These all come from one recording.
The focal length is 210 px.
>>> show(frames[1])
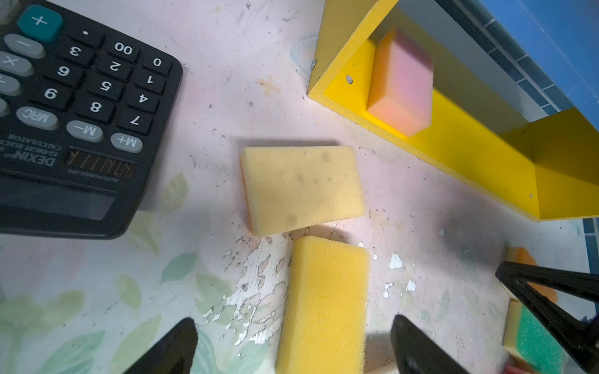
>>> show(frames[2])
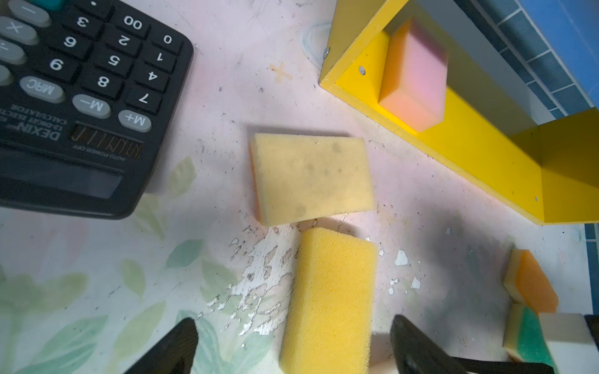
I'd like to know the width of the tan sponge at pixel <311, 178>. 6.8 cm.
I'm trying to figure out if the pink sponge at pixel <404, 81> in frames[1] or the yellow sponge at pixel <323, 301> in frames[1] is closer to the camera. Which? The yellow sponge.
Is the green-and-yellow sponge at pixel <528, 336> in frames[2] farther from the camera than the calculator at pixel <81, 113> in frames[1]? Yes.
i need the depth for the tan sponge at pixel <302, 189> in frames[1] 18.7 cm.
